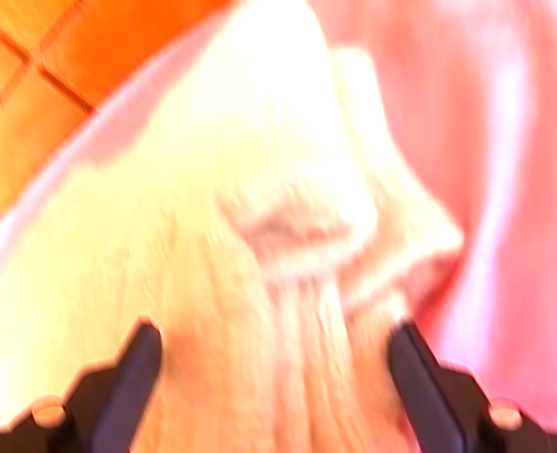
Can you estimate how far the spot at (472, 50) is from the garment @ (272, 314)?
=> 155 mm.
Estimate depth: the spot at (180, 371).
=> 113 mm.
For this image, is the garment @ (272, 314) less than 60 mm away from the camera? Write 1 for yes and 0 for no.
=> 0
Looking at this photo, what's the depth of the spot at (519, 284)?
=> 116 mm.
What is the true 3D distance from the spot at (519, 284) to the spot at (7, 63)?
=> 629 mm.
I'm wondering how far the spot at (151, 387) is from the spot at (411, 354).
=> 66 mm.
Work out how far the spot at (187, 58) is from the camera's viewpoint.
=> 449 mm.
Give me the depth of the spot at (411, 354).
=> 98 mm.
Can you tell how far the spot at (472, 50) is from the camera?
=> 179 mm.
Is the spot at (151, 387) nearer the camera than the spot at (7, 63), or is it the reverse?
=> The spot at (151, 387).
